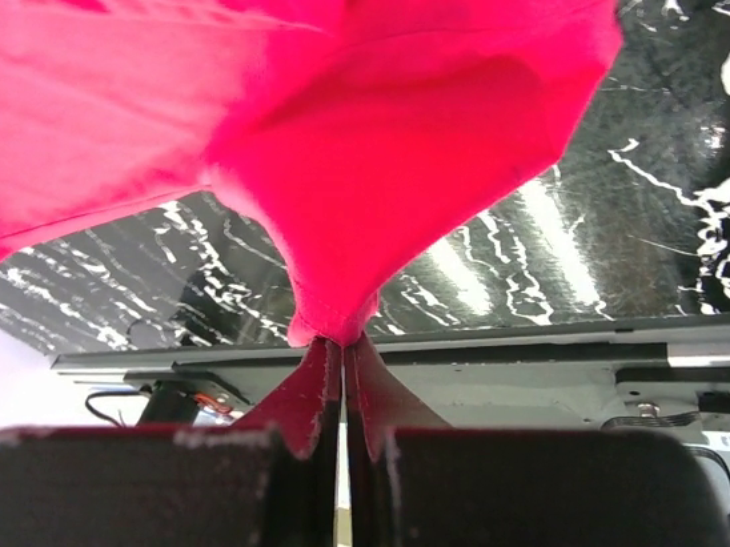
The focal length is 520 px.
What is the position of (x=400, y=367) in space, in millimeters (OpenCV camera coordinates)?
(29, 77, 429)

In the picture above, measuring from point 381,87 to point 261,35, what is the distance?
0.053 metres

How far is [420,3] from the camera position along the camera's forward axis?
180mm

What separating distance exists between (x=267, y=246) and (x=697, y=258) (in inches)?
9.37

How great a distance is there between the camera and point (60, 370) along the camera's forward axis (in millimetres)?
804

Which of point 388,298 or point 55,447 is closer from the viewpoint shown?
point 55,447

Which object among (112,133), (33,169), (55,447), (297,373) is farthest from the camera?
(33,169)

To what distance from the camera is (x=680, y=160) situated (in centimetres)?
20.4

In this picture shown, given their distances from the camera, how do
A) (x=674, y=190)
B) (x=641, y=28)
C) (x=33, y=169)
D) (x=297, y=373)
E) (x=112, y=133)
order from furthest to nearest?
(x=33, y=169) → (x=112, y=133) → (x=674, y=190) → (x=641, y=28) → (x=297, y=373)

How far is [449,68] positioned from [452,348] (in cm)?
23.3

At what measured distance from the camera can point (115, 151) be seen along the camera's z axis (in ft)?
0.973

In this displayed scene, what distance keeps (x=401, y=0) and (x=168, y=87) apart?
0.125 m

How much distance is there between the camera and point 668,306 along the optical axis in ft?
0.908

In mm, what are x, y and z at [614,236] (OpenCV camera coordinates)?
(117, -17, 246)

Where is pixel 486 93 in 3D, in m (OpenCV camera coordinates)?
(0.045, -0.067, 0.195)

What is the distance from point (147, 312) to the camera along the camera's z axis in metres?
0.494

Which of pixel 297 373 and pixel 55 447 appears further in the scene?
pixel 297 373

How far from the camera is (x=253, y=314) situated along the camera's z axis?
429mm

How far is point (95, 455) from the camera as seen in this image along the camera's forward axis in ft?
0.108

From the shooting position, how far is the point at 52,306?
1.855ft

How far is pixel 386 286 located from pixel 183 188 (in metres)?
0.139

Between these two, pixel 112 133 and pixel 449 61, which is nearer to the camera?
pixel 449 61

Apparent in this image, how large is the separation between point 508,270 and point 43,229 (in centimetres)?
34.5
